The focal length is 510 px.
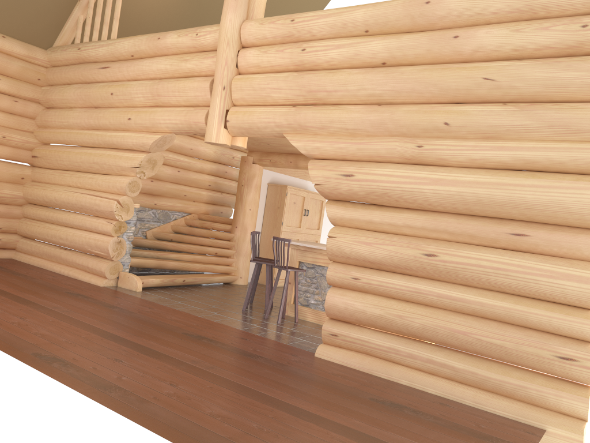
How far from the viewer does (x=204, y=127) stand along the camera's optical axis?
310 inches

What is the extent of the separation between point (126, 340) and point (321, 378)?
2.25 meters

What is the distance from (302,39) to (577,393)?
17.6 feet

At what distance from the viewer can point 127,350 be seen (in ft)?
17.8

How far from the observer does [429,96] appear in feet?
19.4

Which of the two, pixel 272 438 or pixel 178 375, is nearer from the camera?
pixel 272 438

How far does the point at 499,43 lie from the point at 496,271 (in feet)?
8.02

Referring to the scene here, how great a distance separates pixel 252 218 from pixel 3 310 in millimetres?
6092

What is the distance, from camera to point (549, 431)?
4796 mm

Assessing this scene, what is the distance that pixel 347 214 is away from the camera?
639 cm

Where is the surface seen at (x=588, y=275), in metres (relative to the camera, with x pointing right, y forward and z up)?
(2.75, 4.79, -0.51)

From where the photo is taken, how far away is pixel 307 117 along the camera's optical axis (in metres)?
6.74

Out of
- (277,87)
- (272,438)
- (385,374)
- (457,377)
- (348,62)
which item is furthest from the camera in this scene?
(277,87)

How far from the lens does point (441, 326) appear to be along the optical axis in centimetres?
549

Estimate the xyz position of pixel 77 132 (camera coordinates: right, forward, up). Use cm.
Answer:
(-418, 983, 171)

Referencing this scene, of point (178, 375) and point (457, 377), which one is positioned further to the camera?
point (457, 377)

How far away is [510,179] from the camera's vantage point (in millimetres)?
5244

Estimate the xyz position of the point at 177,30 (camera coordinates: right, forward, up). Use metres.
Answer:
(-1.95, 8.50, 3.17)

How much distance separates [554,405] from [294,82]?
485 cm

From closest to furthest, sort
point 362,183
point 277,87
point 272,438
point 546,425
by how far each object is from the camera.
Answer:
point 272,438 < point 546,425 < point 362,183 < point 277,87

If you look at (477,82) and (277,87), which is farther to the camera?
(277,87)

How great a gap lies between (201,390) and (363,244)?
102 inches

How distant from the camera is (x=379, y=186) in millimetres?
6013
